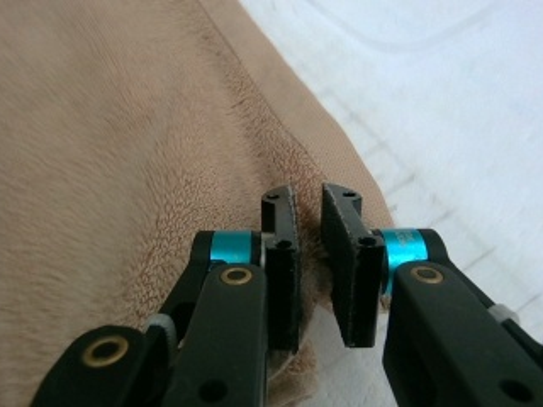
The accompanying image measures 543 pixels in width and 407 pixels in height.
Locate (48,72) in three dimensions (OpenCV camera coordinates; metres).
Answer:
(-0.110, -0.065, 0.180)

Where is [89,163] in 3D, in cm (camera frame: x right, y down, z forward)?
(-7.6, -1.7, 15.2)

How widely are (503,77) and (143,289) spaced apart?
17.7 cm

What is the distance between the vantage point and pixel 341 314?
0.281 ft

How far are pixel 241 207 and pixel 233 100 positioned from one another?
60 mm

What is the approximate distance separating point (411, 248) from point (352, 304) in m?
0.02

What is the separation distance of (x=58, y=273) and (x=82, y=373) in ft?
0.28

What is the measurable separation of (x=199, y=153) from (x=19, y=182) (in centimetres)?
7.9

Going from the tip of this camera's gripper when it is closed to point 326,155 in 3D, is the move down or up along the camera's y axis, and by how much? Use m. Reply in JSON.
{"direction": "up", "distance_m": 0.025}

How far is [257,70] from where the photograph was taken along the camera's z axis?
172 millimetres

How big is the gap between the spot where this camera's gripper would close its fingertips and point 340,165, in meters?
0.04

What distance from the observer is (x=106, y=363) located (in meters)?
0.05

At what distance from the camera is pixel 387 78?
0.17m

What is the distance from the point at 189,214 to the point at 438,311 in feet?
0.29

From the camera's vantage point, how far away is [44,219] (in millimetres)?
139

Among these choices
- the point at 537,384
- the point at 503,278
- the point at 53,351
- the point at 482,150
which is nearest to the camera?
the point at 537,384

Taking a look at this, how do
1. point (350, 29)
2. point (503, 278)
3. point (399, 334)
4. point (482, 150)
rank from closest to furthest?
1. point (399, 334)
2. point (503, 278)
3. point (482, 150)
4. point (350, 29)

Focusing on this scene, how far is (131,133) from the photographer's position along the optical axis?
15.8cm

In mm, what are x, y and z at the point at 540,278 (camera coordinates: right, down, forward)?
(92, 26, 126)

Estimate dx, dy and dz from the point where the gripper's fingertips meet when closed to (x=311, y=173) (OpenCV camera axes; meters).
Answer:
(0.006, -0.017, 0.020)

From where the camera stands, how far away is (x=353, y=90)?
0.568 feet

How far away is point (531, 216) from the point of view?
13.6cm

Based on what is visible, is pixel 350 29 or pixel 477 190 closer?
pixel 477 190

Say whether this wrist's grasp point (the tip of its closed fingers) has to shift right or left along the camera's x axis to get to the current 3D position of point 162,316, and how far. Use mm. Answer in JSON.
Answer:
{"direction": "left", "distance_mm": 27}

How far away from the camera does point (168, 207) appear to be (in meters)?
0.13

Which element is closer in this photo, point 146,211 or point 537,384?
point 537,384

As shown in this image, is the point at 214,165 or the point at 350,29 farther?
the point at 350,29
